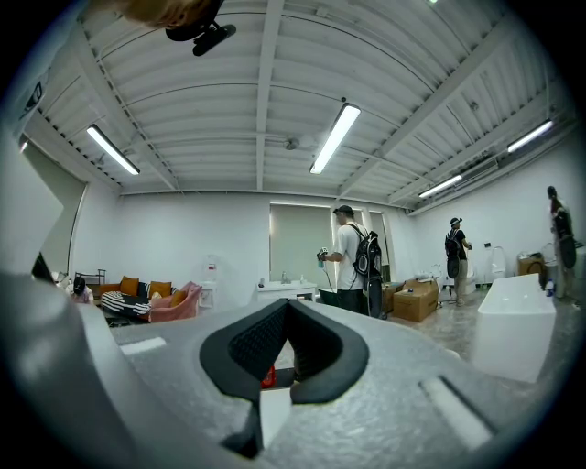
Q: Give me the range from the camera to the spot at (x=305, y=296).
A: It's roughly 7.3 feet from the lens.
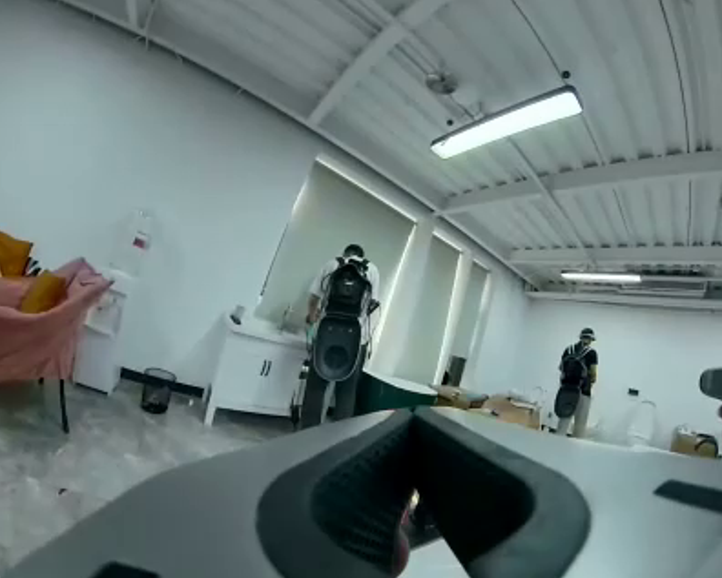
Q: Give me the range from the camera to the spot at (x=480, y=123).
A: It's roughly 5.1 feet from the lens.
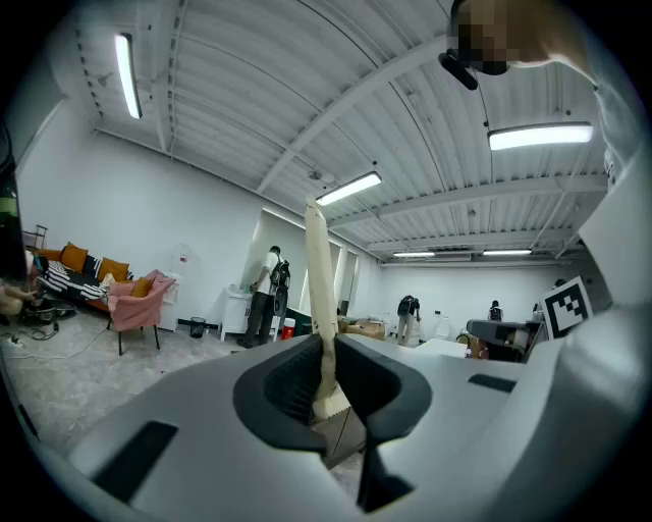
Q: Give me the range from the camera to the spot at (x=375, y=155).
A: It's roughly 5.5 feet from the lens.
